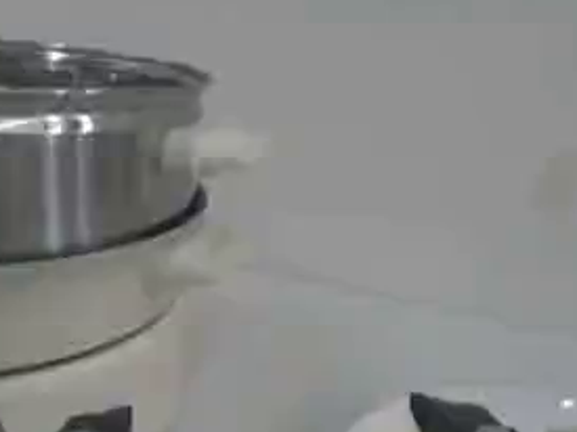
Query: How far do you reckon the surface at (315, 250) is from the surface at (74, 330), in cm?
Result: 40.2
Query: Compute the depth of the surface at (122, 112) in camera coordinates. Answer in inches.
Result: 12.2
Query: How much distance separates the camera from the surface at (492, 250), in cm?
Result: 66.6
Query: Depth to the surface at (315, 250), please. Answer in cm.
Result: 70.4
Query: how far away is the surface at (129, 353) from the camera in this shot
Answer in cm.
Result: 35.3
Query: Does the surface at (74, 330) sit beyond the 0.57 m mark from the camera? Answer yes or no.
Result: no
